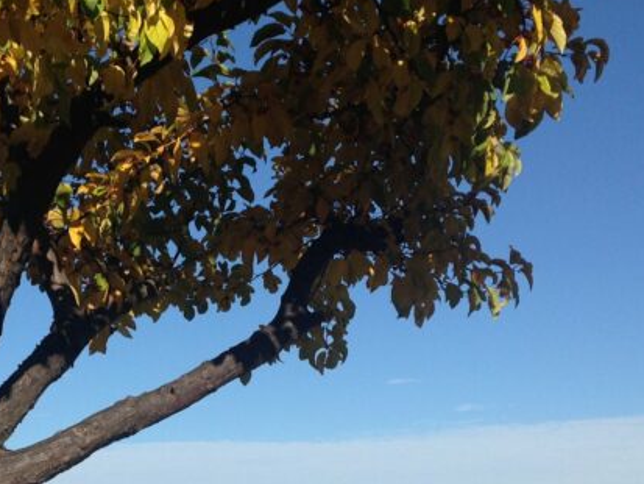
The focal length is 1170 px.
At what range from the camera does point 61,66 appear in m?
4.61

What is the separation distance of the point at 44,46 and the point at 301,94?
167 cm

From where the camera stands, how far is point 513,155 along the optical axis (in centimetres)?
547

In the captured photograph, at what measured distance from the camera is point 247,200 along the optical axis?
6568mm

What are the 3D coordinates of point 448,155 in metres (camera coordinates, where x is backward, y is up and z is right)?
(-4.95, 0.35, 0.51)

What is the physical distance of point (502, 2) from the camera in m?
4.85

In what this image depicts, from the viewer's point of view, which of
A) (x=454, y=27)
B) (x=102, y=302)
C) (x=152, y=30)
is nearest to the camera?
(x=152, y=30)

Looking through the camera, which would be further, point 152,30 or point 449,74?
point 449,74

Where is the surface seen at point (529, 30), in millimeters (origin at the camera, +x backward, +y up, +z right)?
(-5067, 871, 851)

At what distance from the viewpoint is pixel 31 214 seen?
204 inches

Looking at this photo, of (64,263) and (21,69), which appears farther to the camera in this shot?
(64,263)

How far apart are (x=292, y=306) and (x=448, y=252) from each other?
84 cm

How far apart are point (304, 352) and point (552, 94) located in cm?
211

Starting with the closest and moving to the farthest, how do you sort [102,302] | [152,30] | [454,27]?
1. [152,30]
2. [454,27]
3. [102,302]

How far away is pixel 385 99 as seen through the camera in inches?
209

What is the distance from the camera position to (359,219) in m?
5.81

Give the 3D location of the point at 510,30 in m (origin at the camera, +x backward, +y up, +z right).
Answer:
(-5.04, 0.87, 0.77)

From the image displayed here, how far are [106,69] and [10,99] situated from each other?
1416 mm

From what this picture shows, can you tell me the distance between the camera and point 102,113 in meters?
5.16

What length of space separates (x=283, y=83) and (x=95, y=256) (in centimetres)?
142

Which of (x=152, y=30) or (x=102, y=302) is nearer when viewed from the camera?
(x=152, y=30)

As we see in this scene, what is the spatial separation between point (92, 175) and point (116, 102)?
1.17 meters

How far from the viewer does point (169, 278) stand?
6510 mm
